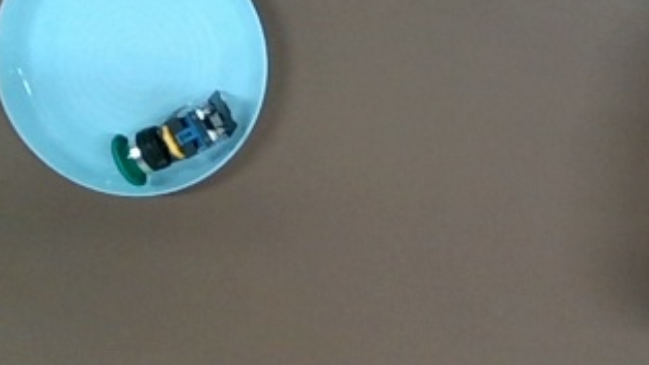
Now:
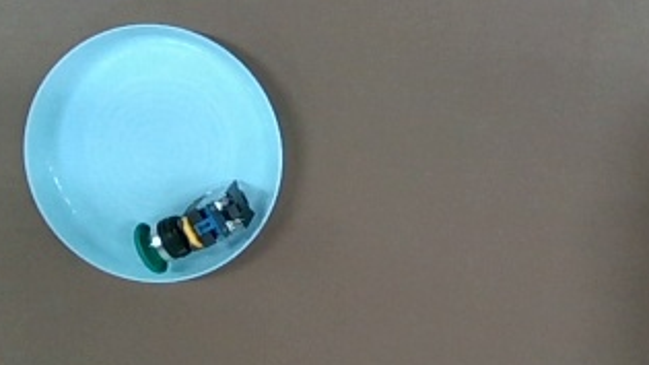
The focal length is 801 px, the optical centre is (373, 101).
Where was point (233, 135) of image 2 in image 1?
[215, 42]
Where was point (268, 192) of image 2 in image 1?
[252, 103]
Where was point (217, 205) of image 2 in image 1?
[198, 113]
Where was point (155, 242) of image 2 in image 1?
[134, 153]
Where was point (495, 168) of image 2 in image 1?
[488, 77]
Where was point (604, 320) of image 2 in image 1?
[597, 234]
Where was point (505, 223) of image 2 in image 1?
[498, 135]
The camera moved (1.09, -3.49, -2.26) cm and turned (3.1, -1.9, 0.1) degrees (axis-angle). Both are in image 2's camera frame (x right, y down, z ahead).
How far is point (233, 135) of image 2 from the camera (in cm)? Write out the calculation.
In image 1: (215, 42)
Lens distortion: small
With the camera's turn undone = (215, 42) rotated by (-3.1, 1.9, -0.1) degrees = (243, 86)
Shift in y = 86 − 135 = -49 px
Pixels from centre = 86 − 101 = -15 px
Depth = (focal length × move down − pixels from centre × move ahead) / shift = (801 × (-3.49) − (-15) × (-2.26)) / (-49) = (-2795.49 − 33.9) / (-49) = -2829.39 / (-49) = 57.7 cm
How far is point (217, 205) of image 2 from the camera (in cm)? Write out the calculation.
In image 1: (198, 113)
Lens distortion: small
With the camera's turn undone = (198, 113) rotated by (-3.1, 1.9, -0.1) degrees = (225, 156)
Shift in y = 156 − 205 = -49 px
Pixels from centre = 156 − 101 = 55 px
Depth = (focal length × move down − pixels from centre × move ahead) / shift = (801 × (-3.49) − 55 × (-2.26)) / (-49) = (-2795.49 − (-124.3)) / (-49) = -2671.19 / (-49) = 54.5 cm
